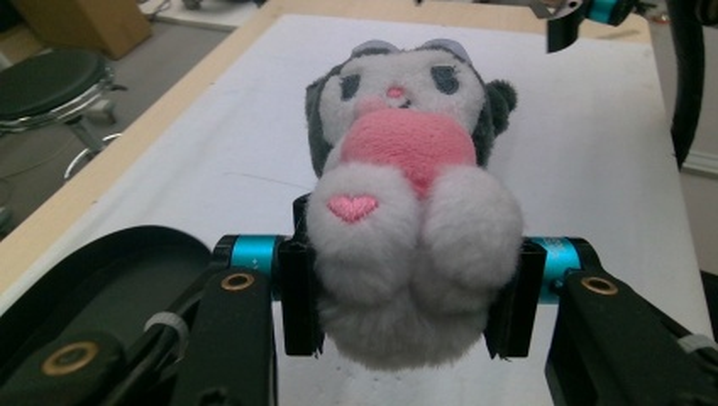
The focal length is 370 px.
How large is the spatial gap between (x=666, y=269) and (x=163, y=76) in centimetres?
209.4

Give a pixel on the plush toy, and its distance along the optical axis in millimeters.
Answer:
[407,210], 70 millimeters

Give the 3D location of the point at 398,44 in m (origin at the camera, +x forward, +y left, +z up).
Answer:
(0.485, -0.052, 0.210)

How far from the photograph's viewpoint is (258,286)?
0.069 metres

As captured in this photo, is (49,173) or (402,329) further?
(49,173)

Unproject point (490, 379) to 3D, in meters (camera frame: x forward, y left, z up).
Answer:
(0.228, -0.082, -0.110)

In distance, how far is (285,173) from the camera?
358 millimetres

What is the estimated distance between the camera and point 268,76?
46.7 cm

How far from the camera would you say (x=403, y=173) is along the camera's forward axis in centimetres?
7.4

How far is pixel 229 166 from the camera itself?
0.371 metres

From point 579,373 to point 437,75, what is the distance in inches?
2.73

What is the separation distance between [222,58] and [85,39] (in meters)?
1.913

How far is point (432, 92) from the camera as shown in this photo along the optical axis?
0.087 meters

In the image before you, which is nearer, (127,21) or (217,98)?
(217,98)

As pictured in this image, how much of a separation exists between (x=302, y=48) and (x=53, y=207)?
1.144ft

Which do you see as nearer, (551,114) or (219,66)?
(551,114)

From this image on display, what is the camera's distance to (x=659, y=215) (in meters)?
0.289

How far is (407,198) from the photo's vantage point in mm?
71
